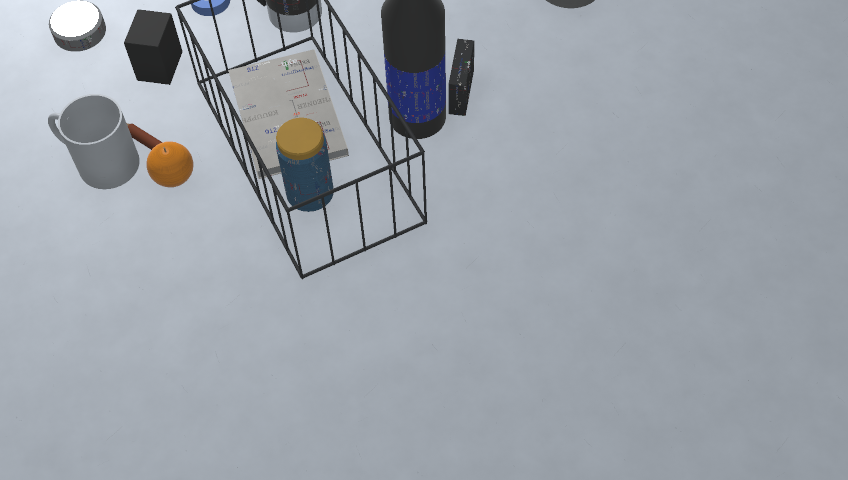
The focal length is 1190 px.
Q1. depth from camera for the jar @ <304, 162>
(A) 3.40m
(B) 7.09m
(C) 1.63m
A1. C

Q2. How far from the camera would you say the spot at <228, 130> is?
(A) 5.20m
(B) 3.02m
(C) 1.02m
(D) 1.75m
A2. D

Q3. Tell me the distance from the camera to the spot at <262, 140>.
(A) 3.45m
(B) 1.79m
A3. B

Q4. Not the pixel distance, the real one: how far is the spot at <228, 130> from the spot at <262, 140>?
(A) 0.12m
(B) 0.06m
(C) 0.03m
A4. B

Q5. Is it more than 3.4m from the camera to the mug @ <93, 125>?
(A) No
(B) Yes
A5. A

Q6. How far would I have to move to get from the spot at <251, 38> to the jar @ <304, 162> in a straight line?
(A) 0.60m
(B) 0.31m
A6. B

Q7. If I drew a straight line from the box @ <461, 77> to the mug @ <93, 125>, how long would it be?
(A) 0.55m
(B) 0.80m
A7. A

